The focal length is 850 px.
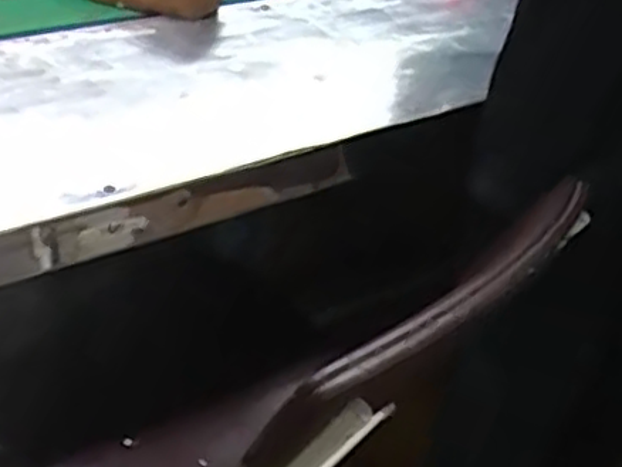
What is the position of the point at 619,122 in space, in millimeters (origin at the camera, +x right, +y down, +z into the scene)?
(291, -105, 867)

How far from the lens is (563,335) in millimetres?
1132

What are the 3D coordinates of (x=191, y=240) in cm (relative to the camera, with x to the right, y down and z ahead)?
(-16.9, 1.0, 117.7)

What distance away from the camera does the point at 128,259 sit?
4.089 ft

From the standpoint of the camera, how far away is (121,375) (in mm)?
1314

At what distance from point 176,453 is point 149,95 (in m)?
0.36

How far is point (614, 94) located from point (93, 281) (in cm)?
79.8

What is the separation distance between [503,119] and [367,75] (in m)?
0.15

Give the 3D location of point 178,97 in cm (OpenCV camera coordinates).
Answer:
(-12.9, -13.1, 81.6)

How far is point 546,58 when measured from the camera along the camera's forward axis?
0.84 m

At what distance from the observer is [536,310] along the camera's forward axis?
3.703 ft

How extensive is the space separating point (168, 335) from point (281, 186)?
396 millimetres

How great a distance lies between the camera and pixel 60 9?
927 mm

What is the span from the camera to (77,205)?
0.67 metres

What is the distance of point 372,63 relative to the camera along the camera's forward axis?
964mm

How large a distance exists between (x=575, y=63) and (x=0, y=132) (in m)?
0.52

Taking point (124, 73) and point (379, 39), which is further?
point (379, 39)

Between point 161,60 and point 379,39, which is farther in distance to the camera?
point 379,39

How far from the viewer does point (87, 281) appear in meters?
1.30

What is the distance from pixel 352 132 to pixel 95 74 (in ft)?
0.85
